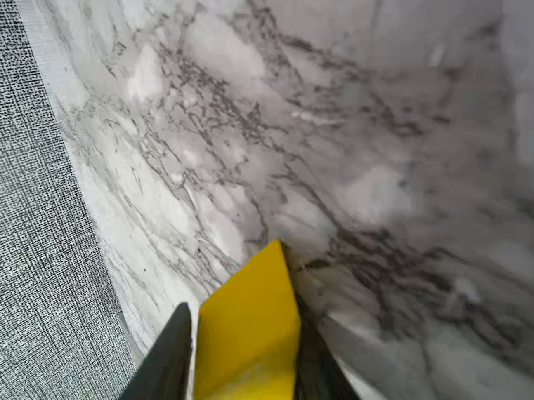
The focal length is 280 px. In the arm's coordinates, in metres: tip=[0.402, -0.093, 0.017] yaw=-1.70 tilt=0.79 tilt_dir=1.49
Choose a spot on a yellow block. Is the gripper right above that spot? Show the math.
Yellow block: at (248, 327)
Going straight down, the gripper lands at: (234, 321)
Offset right in the picture ≈ 0.010 m
Offset up in the picture ≈ 0.012 m, after correcting for the viewing angle (in raw pixels, the point is below the landing spot)
Picture right, in the arm's axes = (cos(yaw), sin(yaw)) = (cos(-1.70), sin(-1.70)) = (-0.129, -0.992)
Picture up, in the arm's axes = (-sin(yaw), cos(yaw)) = (0.992, -0.129)
Move = offset right × picture right + offset up × picture up = 0.010 × (-0.129, -0.992) + 0.012 × (0.992, -0.129) = (0.011, -0.011) m
New position = tip + move = (0.402, -0.093) + (0.011, -0.011) = (0.413, -0.104) m
Length of the move = √(0.011² + (-0.011)²) = 0.016 m
Lined up (within 0.02 m)? 0.016 < 0.02, so yes
